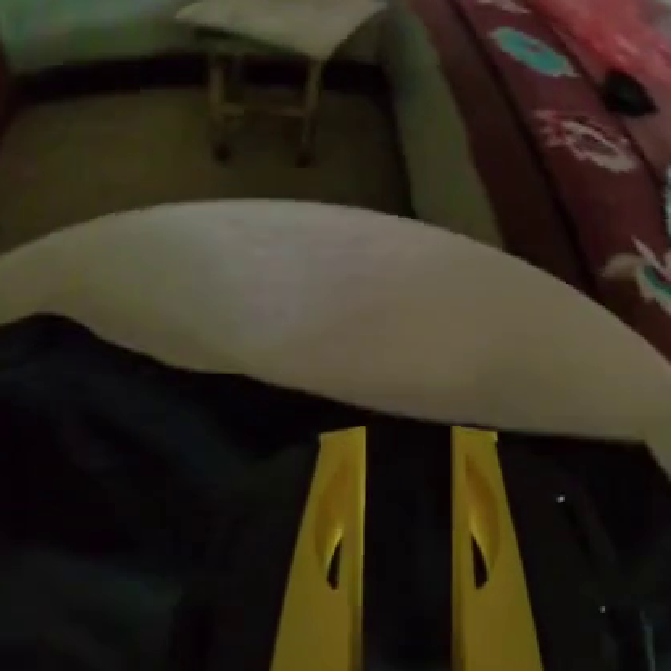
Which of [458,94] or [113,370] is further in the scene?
[458,94]

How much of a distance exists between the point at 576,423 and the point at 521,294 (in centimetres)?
13.0

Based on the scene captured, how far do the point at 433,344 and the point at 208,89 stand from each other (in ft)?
6.605

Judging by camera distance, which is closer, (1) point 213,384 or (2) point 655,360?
(1) point 213,384

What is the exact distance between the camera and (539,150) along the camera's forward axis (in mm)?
682

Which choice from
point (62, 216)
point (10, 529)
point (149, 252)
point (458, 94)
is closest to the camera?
point (10, 529)

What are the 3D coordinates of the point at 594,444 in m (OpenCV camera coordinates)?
(0.168, 0.065, 0.257)

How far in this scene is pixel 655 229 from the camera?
0.600m

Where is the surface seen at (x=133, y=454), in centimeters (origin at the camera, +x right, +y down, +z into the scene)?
(-13.0, 6.9, 27.0)

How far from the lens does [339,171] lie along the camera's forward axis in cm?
165.9

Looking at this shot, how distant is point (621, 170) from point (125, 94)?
204.7cm

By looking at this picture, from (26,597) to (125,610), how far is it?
0.069 meters

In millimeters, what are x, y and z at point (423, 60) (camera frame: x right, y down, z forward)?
(219, -796, 1193)

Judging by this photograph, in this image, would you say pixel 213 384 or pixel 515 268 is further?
pixel 515 268

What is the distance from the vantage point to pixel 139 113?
71.20 inches

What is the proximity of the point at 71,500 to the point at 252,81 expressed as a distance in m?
1.978

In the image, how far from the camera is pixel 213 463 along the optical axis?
0.270 meters

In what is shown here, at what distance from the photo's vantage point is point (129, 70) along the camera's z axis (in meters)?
1.816

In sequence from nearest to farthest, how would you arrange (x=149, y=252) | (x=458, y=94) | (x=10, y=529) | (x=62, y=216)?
(x=10, y=529), (x=149, y=252), (x=458, y=94), (x=62, y=216)

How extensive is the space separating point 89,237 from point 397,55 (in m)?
1.490

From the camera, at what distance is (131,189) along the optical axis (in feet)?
5.179

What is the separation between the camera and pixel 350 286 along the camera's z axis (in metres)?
0.377

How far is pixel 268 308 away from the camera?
35.8 centimetres
